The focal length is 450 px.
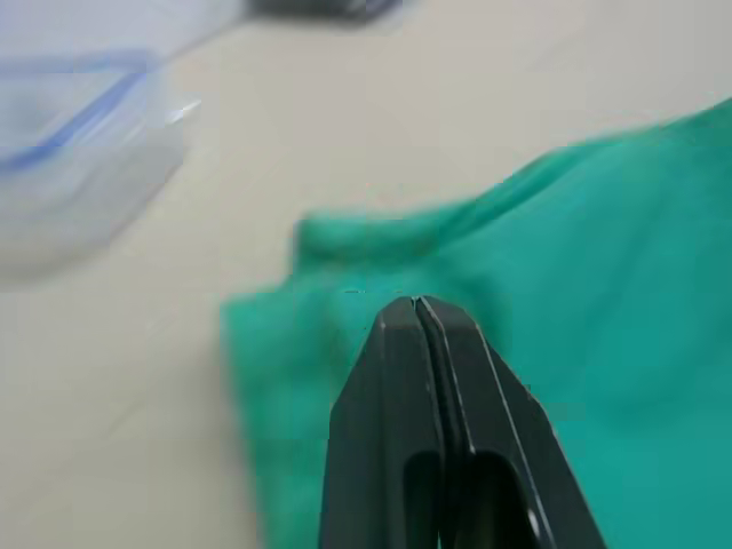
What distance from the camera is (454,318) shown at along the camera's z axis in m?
0.08

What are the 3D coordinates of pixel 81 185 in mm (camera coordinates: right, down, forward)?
(-172, -53, 270)

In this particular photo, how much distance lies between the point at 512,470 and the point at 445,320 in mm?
26

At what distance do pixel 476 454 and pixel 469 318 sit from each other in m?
0.03

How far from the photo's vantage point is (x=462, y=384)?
0.06 m

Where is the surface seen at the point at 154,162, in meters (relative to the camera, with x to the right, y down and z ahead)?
(-0.132, -0.069, 0.280)

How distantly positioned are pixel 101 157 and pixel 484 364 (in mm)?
279

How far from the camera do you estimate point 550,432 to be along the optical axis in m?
0.06

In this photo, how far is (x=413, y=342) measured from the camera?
0.236 feet

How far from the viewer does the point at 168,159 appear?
0.29m

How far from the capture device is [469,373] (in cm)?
6.6

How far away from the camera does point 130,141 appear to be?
0.28m

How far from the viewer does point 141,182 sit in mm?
274

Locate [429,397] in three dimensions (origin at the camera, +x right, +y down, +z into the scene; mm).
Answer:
(9, 17, 63)

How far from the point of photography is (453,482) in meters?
0.06
